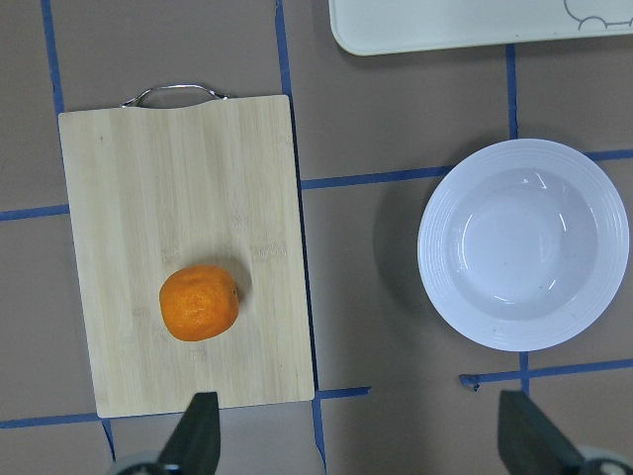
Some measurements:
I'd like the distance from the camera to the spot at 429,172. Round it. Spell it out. fifty centimetres
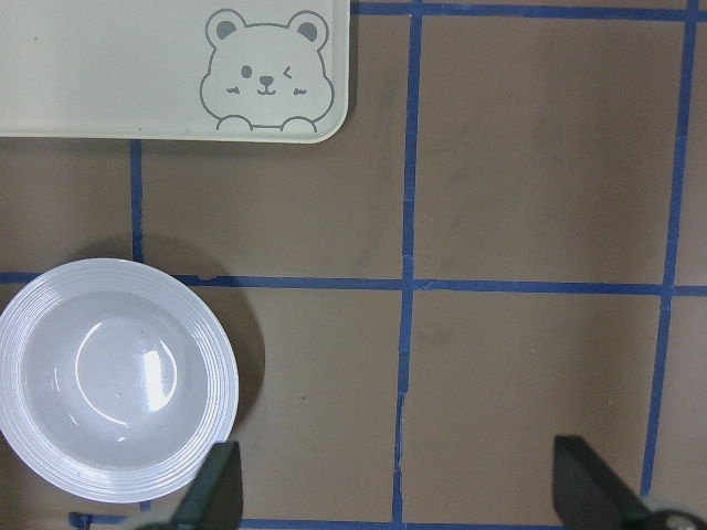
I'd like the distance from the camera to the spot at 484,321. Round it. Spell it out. forty-seven centimetres
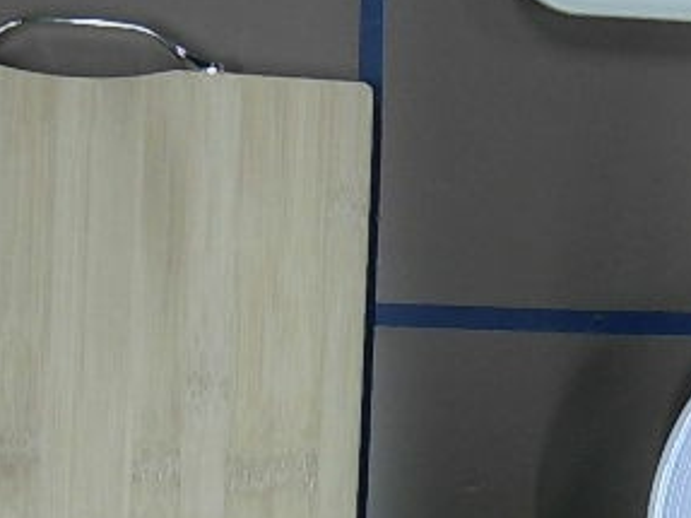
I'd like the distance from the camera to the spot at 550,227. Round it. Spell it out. forty-eight centimetres
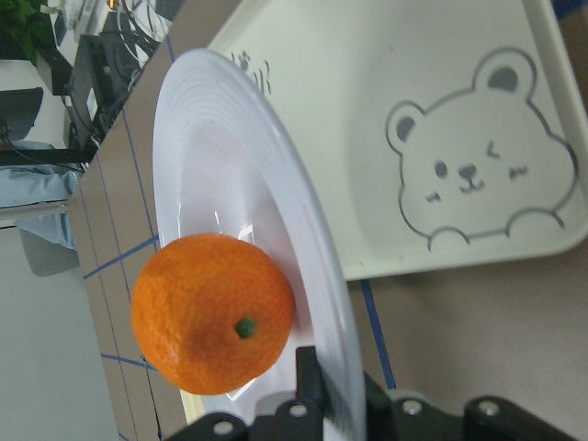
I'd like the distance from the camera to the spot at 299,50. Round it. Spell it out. thirty-six centimetres
